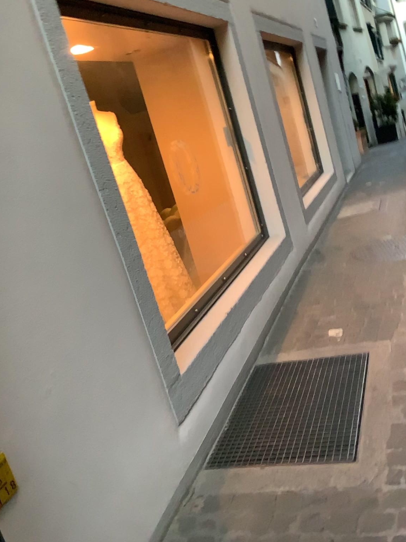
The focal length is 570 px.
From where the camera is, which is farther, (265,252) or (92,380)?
(265,252)

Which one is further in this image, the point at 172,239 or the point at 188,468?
the point at 172,239

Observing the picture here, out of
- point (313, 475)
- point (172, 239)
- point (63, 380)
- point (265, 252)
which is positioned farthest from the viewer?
point (172, 239)

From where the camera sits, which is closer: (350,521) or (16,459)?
(16,459)

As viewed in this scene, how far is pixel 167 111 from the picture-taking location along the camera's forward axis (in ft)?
14.6

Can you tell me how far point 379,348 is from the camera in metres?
2.92

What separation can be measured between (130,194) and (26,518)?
2980 millimetres

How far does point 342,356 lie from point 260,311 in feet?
2.31

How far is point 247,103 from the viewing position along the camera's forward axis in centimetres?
439

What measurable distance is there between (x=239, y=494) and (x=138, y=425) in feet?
1.62

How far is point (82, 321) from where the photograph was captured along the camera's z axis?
6.21ft

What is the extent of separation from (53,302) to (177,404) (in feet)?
2.82

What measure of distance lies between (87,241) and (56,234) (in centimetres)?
19

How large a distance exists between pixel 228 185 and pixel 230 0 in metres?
1.48

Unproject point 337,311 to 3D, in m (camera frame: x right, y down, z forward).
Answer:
(0.84, 0.25, 3.56)

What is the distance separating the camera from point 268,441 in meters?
2.47

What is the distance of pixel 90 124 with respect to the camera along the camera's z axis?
2.14m

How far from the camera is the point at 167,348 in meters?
2.44

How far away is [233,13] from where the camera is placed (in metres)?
4.42

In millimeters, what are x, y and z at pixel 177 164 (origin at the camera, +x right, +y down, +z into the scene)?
(-200, -850, 4518)

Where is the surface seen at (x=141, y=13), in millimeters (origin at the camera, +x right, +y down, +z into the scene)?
(-351, -1449, 3145)

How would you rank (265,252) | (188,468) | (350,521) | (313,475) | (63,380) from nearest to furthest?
(63,380) → (350,521) → (313,475) → (188,468) → (265,252)

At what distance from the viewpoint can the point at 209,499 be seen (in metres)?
2.22
